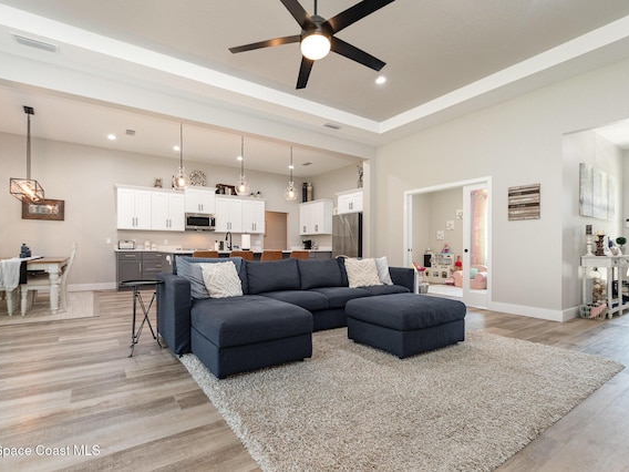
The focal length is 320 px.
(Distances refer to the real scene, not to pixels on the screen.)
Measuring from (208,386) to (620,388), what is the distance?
2.97m

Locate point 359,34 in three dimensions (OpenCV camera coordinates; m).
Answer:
(0.51, -2.29, 3.70)

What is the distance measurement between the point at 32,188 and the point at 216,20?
452 centimetres

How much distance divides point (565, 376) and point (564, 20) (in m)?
3.56

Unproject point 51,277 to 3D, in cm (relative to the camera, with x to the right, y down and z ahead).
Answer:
(-371, 58, 441)

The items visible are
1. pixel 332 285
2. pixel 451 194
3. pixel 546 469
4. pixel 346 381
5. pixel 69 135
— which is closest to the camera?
pixel 546 469

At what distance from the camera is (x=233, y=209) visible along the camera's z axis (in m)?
8.64

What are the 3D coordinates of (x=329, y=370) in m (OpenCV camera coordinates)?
(0.12, 1.08, 2.59)

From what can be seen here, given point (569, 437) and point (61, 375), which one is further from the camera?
point (61, 375)

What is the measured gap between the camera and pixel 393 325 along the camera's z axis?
2.88 meters

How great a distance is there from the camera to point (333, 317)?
3.86m

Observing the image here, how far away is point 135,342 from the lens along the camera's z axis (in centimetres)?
308

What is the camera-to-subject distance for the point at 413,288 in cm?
464

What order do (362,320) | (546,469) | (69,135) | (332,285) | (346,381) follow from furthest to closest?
(69,135) → (332,285) → (362,320) → (346,381) → (546,469)

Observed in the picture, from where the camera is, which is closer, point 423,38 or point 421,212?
point 423,38

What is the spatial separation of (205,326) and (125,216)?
592 centimetres

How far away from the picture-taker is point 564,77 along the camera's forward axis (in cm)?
432

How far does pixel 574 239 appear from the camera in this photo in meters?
4.73

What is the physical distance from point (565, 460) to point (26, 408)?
9.90 ft

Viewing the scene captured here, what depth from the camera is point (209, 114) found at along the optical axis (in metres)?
4.77

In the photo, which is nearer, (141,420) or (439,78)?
(141,420)

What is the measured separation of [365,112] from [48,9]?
4.51 meters

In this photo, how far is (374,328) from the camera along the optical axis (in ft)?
10.1
